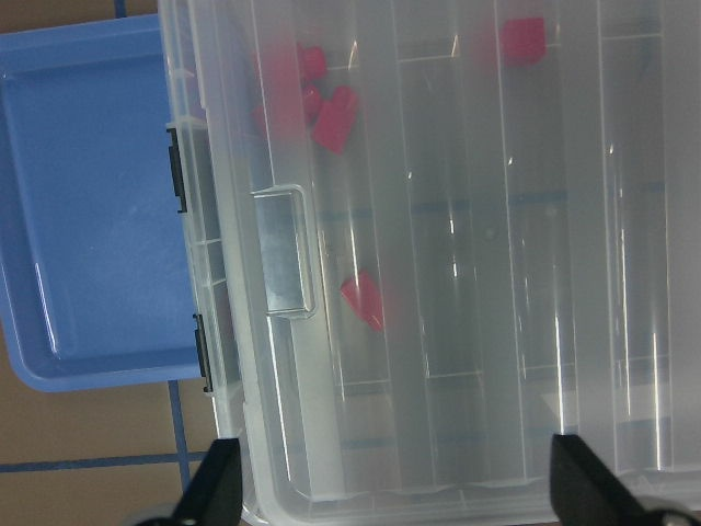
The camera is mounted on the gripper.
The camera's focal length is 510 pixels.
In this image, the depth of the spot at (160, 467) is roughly 0.519 metres.
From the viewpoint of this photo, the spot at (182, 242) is 0.492 metres away.
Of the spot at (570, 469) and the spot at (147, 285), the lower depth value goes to the spot at (570, 469).
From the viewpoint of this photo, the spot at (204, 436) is 0.515 metres away.
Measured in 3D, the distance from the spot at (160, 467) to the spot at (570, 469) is 0.493 metres.
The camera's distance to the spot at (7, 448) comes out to 0.523 metres.
